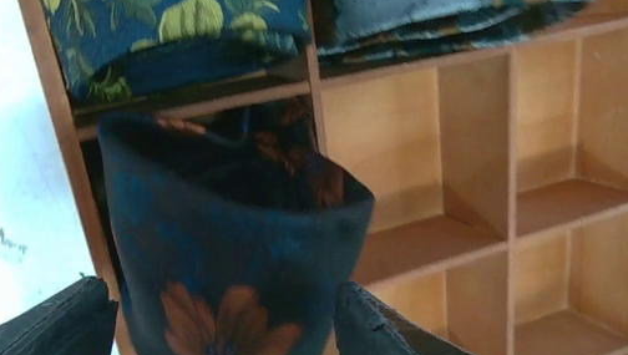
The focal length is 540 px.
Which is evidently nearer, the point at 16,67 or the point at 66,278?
the point at 16,67

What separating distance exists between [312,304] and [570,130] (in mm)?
217

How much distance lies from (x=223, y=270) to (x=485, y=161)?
151mm

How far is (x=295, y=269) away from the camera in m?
0.14

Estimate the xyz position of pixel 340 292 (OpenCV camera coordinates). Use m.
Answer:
(0.007, 0.030, 0.141)

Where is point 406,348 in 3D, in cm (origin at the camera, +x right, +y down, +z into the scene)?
(1.6, 3.0, 9.4)

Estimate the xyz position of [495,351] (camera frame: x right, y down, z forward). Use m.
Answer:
(0.089, 0.086, 0.273)

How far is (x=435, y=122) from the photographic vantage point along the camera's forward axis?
0.27 metres

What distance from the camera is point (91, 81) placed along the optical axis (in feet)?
0.53

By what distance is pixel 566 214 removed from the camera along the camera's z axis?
27.0cm

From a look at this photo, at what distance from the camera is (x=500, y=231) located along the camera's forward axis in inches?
9.84

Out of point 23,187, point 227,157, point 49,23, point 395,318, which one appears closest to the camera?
point 395,318

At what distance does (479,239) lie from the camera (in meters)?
0.25

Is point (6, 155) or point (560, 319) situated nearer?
point (6, 155)

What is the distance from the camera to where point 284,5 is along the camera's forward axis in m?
0.15

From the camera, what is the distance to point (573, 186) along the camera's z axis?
0.30 meters

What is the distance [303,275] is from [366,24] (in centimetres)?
7.9

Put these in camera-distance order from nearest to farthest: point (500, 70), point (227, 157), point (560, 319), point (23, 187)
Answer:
point (227, 157), point (23, 187), point (500, 70), point (560, 319)

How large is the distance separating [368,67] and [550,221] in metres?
0.12

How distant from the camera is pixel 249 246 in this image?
0.442 ft

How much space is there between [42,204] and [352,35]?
135 millimetres

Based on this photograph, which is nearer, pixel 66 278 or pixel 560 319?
pixel 66 278

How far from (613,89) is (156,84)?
8.67 inches
